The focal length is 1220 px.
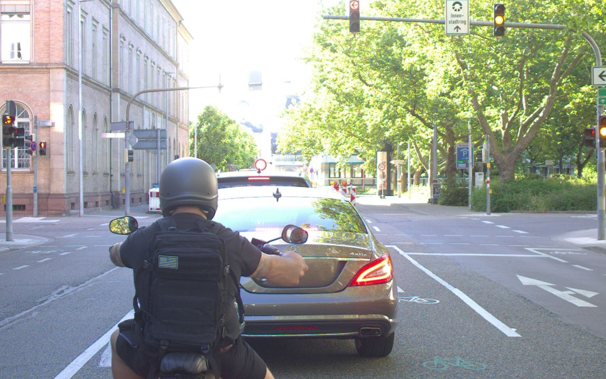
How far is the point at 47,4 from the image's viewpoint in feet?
159

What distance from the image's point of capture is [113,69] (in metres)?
58.1

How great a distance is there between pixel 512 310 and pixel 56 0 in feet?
122

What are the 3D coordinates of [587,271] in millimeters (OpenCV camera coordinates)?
(4926, 1407, 21061)

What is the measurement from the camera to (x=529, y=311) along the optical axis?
14195 millimetres

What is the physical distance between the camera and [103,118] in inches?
2174

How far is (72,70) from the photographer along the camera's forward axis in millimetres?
48301

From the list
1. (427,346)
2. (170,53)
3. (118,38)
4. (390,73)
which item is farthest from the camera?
(170,53)

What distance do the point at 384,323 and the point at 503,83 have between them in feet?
164

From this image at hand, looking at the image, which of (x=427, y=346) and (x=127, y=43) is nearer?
(x=427, y=346)

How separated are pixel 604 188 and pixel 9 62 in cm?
2552

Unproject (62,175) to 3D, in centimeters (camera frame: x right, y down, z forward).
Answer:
(-957, -55, 4839)

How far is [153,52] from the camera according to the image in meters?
71.0

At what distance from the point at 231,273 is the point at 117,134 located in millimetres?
47813

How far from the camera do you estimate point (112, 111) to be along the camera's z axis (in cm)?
5770

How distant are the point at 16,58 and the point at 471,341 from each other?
131 ft

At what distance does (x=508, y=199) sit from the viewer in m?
55.2

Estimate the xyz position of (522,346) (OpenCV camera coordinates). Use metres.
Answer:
(2.01, 1.43, 11.12)

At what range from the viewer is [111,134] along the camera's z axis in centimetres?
5743

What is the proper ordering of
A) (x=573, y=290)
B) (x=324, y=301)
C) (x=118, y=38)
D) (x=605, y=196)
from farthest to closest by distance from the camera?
(x=118, y=38) → (x=605, y=196) → (x=573, y=290) → (x=324, y=301)

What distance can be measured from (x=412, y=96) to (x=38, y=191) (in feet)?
99.6

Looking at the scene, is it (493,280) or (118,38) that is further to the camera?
(118,38)

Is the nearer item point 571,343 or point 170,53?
point 571,343
